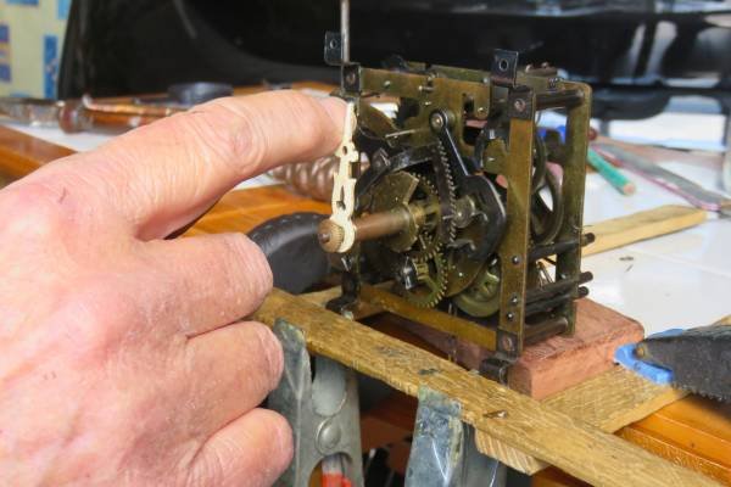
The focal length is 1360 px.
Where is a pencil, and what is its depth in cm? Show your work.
Pixel: (610, 173)
Opposite edges: (587, 154), (632, 194)
Apparent size = √((632 − 587)² + (194 − 154)²) = 60 px
Physical size ≈ 2.8 cm
Distance = focal length × physical size / apparent size = 1360 × 2.8 / 60 = 63.5 cm
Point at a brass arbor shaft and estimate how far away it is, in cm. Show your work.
Pixel: (370, 227)
Opposite edges: (318, 239), (423, 213)
Apparent size = √((423 − 318)² + (239 − 213)²) = 108 px
Physical size ≈ 3.2 cm
Distance = focal length × physical size / apparent size = 1360 × 3.2 / 108 = 40.3 cm
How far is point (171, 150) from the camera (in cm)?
36.0
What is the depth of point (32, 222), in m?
0.338
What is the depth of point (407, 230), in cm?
40.8
